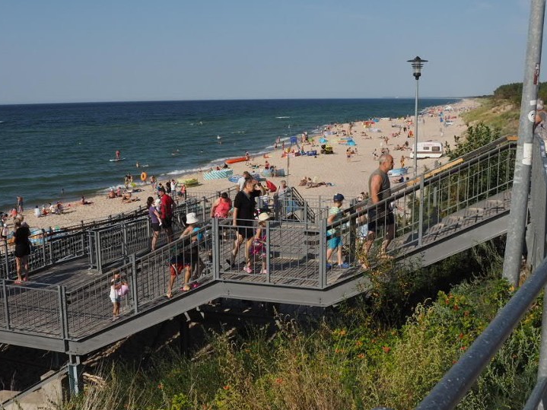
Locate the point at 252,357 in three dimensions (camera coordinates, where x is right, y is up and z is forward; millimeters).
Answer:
(-282, -2093, 8740)

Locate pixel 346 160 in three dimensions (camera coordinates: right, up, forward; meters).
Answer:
(6.52, 3.94, 57.37)

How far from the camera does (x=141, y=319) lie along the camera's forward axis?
35.0 feet

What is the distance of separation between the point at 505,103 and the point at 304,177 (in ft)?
127

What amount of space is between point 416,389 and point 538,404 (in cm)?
432

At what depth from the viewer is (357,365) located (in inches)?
305

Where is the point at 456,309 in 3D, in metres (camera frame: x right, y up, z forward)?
(2.31, -1.33, 8.14)

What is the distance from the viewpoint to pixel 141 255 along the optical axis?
14.9 meters

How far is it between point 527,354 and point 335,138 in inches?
2855

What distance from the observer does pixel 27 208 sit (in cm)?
4061

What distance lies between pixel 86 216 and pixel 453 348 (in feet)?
104

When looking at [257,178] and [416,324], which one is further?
[257,178]

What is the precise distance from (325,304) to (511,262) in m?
2.75

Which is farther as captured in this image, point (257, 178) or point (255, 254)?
point (257, 178)

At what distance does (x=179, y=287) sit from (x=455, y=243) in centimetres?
453

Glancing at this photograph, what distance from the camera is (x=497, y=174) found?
11192 mm

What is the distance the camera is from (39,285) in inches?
522

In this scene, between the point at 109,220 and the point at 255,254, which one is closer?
the point at 255,254

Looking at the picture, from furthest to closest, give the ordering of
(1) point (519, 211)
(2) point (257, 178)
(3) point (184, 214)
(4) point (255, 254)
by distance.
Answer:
1. (2) point (257, 178)
2. (3) point (184, 214)
3. (4) point (255, 254)
4. (1) point (519, 211)

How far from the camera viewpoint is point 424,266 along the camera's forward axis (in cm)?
1006

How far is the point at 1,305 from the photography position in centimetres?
1155

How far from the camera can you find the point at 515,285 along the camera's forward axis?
345 inches

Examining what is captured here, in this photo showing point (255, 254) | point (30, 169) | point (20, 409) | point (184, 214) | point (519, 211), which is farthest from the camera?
point (30, 169)
